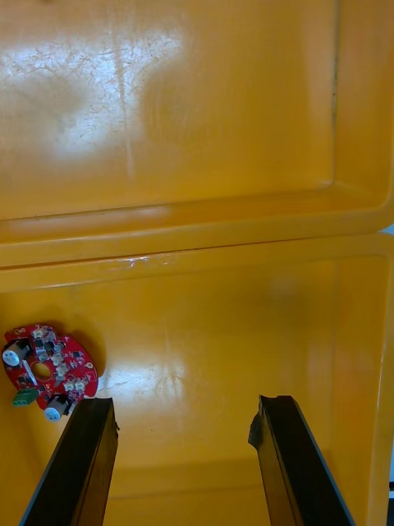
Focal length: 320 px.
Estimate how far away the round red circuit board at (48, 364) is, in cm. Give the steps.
Actual size ≈ 6.8 cm
Edge pixels: (30, 325), (61, 393)
Size in the image = √((61 − 30)² + (393 − 325)²) = 75 px
Depth = focal length × actual size / size in the image = 320 × 6.8 / 75 = 29.0 cm
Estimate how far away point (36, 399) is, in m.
0.29
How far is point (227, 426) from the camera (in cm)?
31.7
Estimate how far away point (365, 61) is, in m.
0.19
